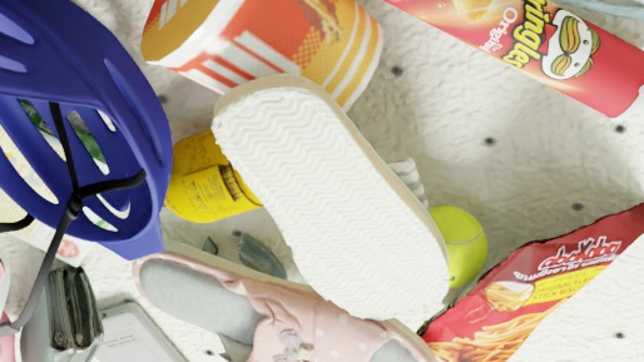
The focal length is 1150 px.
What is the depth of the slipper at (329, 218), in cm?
79.7
